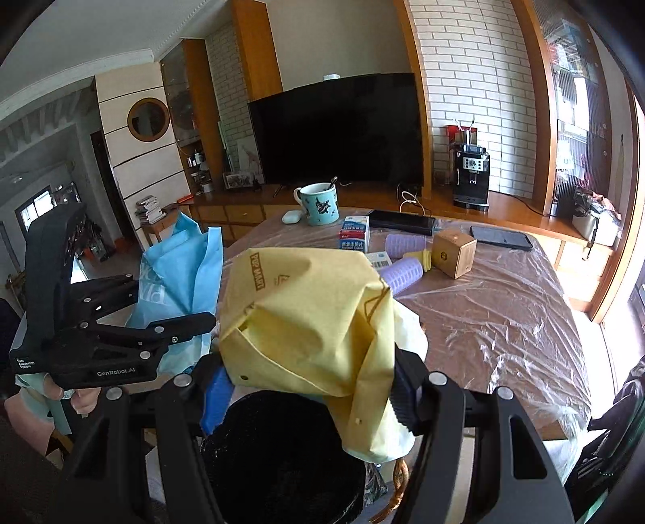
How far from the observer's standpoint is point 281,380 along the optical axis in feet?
0.291

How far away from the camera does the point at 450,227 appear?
47.2 centimetres

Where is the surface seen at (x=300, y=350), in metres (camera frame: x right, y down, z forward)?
(-0.004, 0.028, 0.086)

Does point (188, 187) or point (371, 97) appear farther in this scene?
point (188, 187)

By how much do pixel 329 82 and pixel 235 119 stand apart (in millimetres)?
1379

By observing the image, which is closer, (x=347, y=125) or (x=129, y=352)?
(x=129, y=352)

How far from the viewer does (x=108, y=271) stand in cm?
267.5

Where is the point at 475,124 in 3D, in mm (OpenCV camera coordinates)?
(1131, -1007, 1193)

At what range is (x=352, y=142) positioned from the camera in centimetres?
142.4

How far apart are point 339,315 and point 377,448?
2.50 inches

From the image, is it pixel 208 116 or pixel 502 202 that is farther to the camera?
pixel 208 116

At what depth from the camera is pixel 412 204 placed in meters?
1.308

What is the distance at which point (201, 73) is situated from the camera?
184.0 centimetres

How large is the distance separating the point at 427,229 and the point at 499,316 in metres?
0.242

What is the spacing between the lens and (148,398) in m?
0.067

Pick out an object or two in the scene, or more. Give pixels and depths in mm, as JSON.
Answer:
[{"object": "yellow bag", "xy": [306, 319], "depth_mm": 85}]

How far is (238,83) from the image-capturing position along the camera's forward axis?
1.886 meters

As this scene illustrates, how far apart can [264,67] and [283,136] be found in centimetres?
70.7
